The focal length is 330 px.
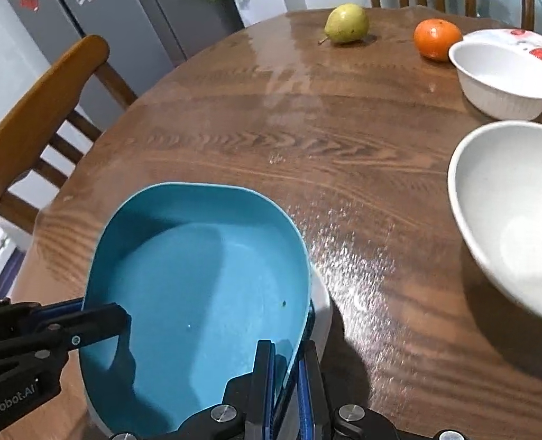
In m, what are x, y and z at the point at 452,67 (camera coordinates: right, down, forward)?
(0.213, -0.193, 0.319)

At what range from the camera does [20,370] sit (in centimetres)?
8.3

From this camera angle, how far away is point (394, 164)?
0.815ft

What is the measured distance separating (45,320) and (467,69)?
0.40m

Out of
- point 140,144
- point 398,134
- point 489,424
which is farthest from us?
point 140,144

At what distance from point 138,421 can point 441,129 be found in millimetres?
314

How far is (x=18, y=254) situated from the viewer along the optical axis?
47.93 inches

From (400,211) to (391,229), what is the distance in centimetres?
1.8

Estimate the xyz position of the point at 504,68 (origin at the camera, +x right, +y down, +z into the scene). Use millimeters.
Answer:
(241, -172, 254)

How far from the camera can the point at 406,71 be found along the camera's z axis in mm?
331

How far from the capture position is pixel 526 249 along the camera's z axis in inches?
6.56

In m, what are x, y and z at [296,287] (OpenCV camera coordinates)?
(0.010, 0.028, 0.132)

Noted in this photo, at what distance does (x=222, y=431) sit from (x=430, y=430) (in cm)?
13.0

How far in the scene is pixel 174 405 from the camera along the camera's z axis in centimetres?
13.2

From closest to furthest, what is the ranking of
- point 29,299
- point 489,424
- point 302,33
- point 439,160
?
point 489,424
point 439,160
point 29,299
point 302,33

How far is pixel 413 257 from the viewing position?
0.20 m

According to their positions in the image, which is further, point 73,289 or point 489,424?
point 73,289

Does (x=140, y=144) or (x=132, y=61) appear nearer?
(x=140, y=144)

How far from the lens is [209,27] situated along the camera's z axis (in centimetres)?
120.4

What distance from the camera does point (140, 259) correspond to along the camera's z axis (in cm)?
17.3

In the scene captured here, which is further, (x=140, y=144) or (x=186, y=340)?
(x=140, y=144)

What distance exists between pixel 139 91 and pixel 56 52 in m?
0.58

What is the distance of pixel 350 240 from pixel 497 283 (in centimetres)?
10.9
